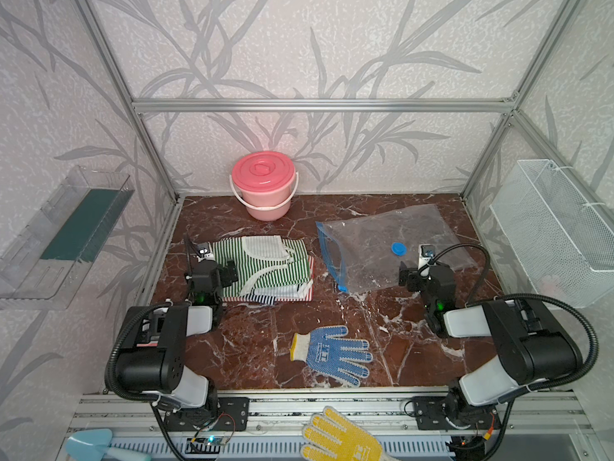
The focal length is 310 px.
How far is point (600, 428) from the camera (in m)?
0.72
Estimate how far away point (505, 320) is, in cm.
49.5
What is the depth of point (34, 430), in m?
0.65
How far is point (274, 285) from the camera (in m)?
0.92
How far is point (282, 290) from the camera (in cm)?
93.3
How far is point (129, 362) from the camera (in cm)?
44.9
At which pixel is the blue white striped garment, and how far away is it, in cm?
(266, 296), 92.0 cm
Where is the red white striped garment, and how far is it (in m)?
(311, 263), 1.020 m
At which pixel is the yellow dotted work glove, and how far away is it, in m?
(342, 445), 0.704 m
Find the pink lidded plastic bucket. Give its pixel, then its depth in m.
(265, 183), 1.010 m
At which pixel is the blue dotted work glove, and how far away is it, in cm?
(323, 349), 84.8 cm
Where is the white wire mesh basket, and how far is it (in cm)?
(577, 259), 62.3 cm
